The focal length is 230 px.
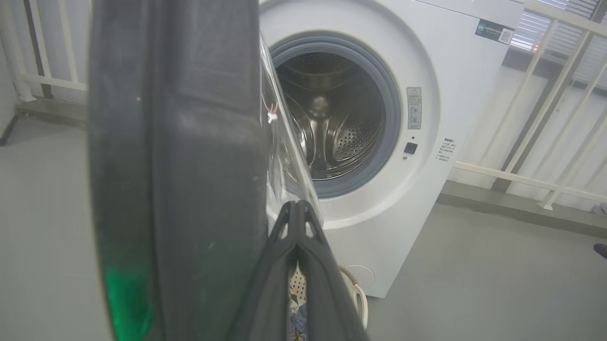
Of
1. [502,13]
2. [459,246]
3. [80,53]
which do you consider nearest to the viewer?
[502,13]

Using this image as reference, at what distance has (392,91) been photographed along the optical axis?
437mm

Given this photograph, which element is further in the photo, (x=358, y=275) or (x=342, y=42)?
(x=358, y=275)

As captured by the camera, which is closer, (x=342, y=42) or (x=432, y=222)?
(x=342, y=42)

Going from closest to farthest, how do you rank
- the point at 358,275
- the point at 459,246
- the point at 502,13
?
the point at 502,13 < the point at 358,275 < the point at 459,246

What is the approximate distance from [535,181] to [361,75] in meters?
1.45

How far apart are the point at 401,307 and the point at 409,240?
24.8 cm

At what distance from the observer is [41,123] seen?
1.32m

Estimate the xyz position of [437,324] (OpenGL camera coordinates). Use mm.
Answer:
(373, -439, -630)

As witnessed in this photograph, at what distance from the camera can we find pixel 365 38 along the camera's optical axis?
1.325ft

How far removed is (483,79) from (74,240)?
1.08 metres

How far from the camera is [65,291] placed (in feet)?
1.74

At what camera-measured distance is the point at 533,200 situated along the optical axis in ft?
4.43

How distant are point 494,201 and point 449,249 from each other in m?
0.61

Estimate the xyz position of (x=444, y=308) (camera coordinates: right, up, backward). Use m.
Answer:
(0.420, -0.425, -0.678)

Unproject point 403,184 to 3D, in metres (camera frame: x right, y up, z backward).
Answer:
(0.222, -0.045, -0.512)

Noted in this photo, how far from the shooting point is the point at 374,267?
60.7cm

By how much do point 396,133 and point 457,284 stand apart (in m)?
0.65

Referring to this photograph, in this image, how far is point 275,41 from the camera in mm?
413

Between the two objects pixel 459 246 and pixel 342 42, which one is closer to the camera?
pixel 342 42

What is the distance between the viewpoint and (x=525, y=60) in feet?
3.37

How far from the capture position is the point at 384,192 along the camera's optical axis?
0.53 metres

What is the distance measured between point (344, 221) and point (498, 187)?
1.41m
